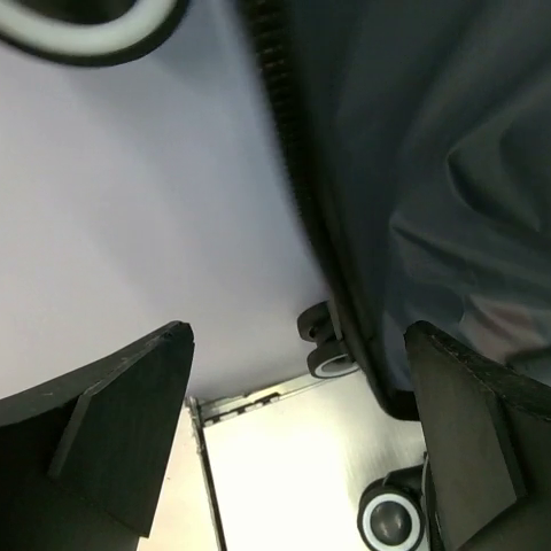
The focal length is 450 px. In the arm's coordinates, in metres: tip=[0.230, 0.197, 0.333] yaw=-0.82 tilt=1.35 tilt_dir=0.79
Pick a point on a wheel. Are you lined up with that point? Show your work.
Wheel: pixel (392, 522)
Where the gripper would land, going straight down: (371, 442)
Error right in the image ≈ 0.015 m
Error up in the image ≈ -0.067 m
Image right, in the arm's axes = (cos(yaw), sin(yaw)) = (cos(-0.82), sin(-0.82)) = (0.682, -0.731)
Image up, in the arm's axes = (-sin(yaw), cos(yaw)) = (0.731, 0.682)
Move = error right · image right + error up · image up = 0.015 · (0.682, -0.731) + (-0.067) · (0.731, 0.682) = (-0.039, -0.057) m
Target = tip + move = (0.230, 0.197) + (-0.039, -0.057) = (0.191, 0.140) m
Length of the move = √((-0.039)² + (-0.057)²) = 0.069 m
Lined up (within 0.02 m)? 0.069 ≥ 0.02, so no
